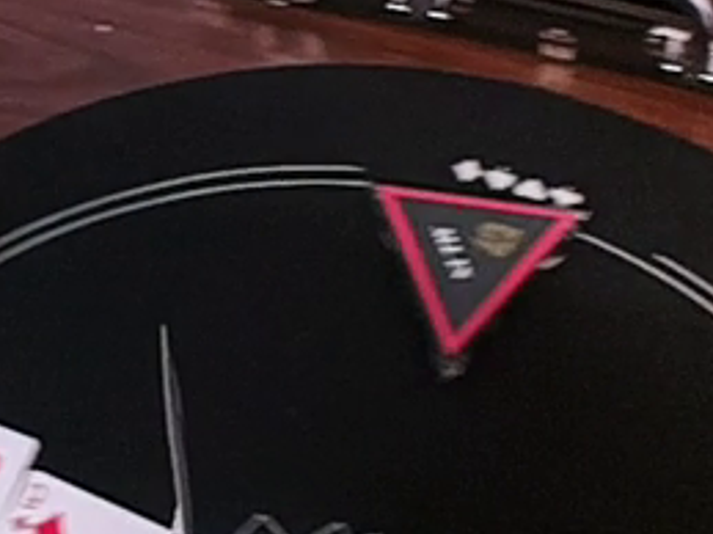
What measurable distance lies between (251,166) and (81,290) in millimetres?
70

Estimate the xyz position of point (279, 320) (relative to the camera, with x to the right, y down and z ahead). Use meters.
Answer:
(-0.023, 0.016, 0.280)

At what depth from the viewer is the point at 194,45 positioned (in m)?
0.345

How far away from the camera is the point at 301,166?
30.9 cm

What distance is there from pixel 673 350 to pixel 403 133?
0.375 ft

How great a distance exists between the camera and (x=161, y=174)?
1.022ft

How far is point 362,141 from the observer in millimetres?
312

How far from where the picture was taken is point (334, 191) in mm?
303

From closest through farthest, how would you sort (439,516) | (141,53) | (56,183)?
(439,516) → (56,183) → (141,53)

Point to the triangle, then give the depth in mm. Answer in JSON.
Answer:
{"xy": [480, 254], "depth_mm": 275}

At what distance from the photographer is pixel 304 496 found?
0.251 meters

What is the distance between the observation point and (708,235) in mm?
284

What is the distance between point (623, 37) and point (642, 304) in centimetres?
9.4

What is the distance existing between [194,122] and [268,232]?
0.056m

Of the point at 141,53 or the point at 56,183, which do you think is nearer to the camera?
the point at 56,183

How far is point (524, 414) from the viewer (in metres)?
0.260

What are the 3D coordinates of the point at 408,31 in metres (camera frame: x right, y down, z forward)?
(0.021, -0.087, 0.340)
